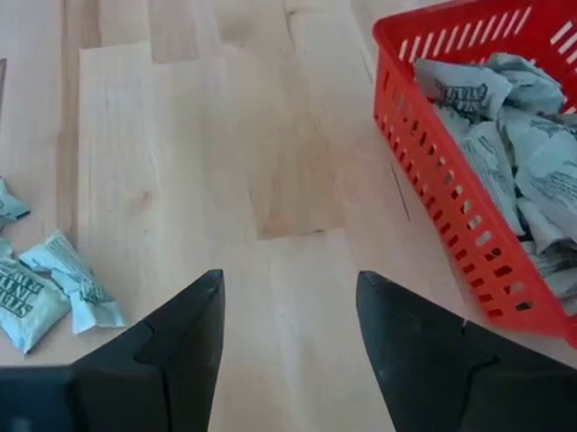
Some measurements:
[request] What is the remaining forward travel for the fingers to reach the basket located at [494, 180], in cm? No need to be exact.
[reply] 6 cm.
[request] How far sideways must you move the gripper to be aligned with the basket located at [494, 180], in cm? No need to be exact.
[reply] Right 9 cm.
